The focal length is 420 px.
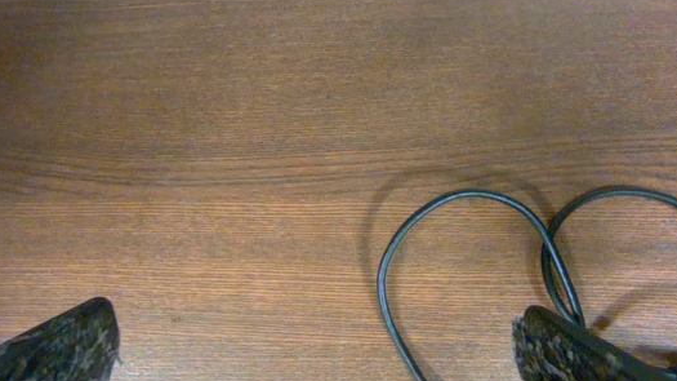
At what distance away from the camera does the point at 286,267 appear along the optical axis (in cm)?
29.6

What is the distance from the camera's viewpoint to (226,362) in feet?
0.932

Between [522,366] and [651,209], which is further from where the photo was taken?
[651,209]

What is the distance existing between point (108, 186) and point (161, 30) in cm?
14.1

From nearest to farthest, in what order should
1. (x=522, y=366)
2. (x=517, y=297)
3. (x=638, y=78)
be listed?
(x=522, y=366) → (x=517, y=297) → (x=638, y=78)

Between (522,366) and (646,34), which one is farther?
(646,34)

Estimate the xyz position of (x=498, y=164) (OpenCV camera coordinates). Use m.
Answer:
(0.114, -0.019, 0.303)

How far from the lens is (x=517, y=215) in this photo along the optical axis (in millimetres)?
294

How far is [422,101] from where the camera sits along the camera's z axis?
318 mm

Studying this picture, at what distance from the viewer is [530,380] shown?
0.094 metres

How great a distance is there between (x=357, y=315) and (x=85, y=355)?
22.0 centimetres

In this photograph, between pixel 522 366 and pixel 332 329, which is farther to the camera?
pixel 332 329

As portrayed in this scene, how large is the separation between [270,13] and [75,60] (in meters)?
0.174

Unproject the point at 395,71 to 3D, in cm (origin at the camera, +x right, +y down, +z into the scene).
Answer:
(4.4, -9.3, 32.6)

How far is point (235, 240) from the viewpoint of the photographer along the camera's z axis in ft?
0.994

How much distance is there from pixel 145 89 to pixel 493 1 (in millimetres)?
293

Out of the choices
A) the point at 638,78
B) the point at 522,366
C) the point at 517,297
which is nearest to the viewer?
the point at 522,366

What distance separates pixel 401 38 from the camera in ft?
1.090

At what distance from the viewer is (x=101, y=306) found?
8.7cm

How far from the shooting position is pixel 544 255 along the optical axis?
0.285 metres

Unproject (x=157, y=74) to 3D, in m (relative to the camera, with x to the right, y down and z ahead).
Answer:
(-0.150, -0.097, 0.340)

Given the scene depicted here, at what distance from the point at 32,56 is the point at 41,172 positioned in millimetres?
111

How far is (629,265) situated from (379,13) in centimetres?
25.7
